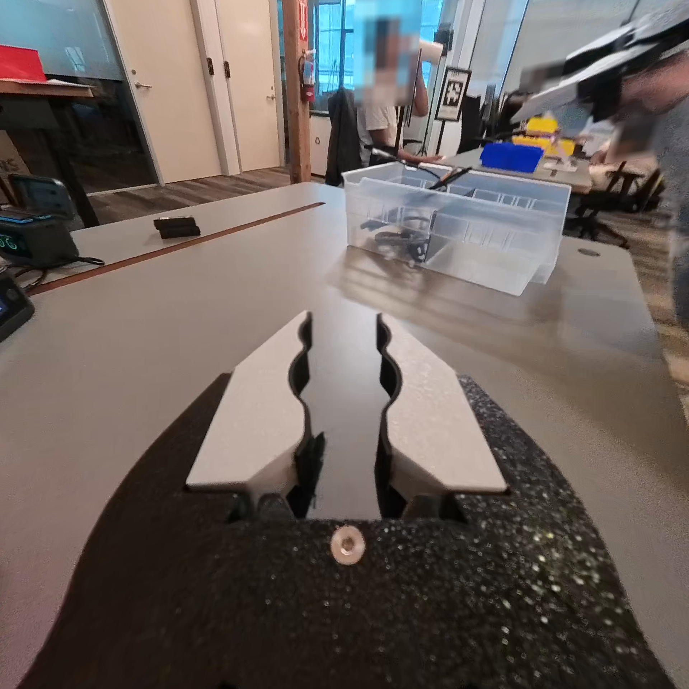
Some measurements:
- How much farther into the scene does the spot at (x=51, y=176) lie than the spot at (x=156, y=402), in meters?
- 2.55 metres
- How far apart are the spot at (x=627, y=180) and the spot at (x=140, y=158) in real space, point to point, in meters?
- 4.68 metres
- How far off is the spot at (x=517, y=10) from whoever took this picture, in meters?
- 4.34 metres
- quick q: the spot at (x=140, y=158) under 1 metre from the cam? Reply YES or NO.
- NO
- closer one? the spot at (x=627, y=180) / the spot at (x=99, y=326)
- the spot at (x=99, y=326)
